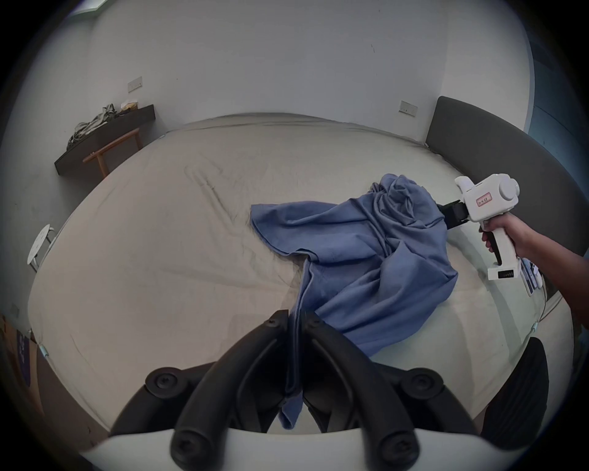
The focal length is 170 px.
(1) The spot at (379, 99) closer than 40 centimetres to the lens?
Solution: no
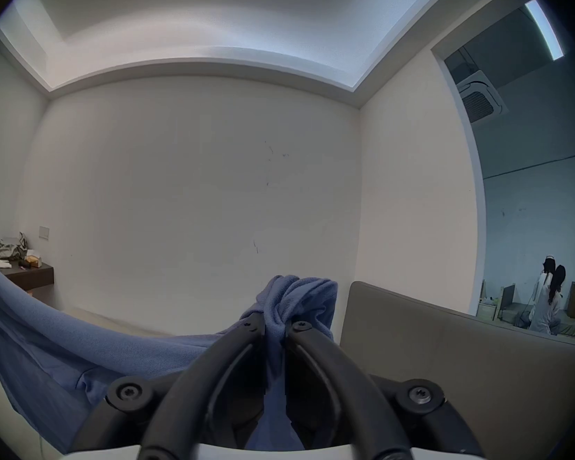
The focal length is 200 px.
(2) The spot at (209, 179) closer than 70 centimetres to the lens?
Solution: no
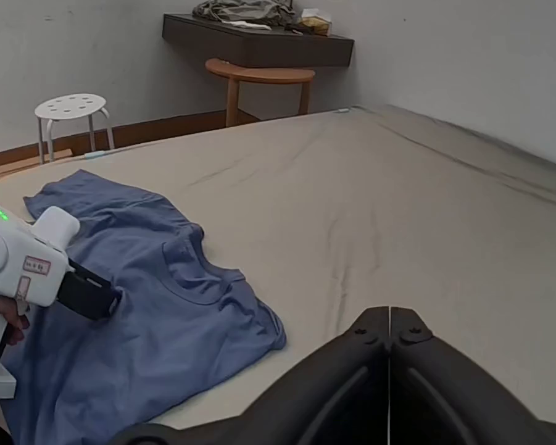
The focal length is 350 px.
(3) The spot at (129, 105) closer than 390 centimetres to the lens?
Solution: yes
